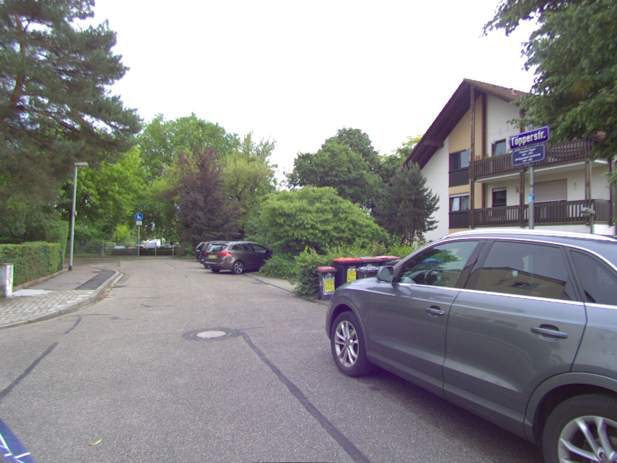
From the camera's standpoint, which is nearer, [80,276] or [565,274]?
[565,274]

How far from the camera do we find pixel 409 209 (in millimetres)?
21845

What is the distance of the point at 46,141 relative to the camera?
19200 millimetres

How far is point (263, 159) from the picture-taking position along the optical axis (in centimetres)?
3914

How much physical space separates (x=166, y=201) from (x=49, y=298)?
28921 mm

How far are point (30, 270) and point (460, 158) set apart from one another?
24130 mm

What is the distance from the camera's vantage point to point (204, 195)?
100 feet

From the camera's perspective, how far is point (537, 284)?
316cm

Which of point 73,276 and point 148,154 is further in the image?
point 148,154

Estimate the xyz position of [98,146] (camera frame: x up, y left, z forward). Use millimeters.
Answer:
(4187, 10642, 19077)

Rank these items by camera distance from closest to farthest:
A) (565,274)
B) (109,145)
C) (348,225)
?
(565,274) → (348,225) → (109,145)

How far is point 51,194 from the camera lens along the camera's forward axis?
16923 mm

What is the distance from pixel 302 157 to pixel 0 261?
28239 millimetres

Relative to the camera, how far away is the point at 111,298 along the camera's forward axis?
10.3m

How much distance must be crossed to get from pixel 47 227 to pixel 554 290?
19.3 meters

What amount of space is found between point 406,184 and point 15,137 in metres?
19.1

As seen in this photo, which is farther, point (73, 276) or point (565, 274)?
point (73, 276)

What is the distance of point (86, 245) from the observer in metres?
38.4

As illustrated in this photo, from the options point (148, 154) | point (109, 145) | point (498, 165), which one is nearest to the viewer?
point (109, 145)

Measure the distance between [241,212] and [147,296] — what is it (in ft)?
75.3

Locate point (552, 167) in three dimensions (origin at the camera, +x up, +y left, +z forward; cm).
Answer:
(300, -1175, 1900)

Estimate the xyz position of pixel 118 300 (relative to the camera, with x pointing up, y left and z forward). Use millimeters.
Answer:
(-1759, 5001, 9979)

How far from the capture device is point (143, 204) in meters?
44.3
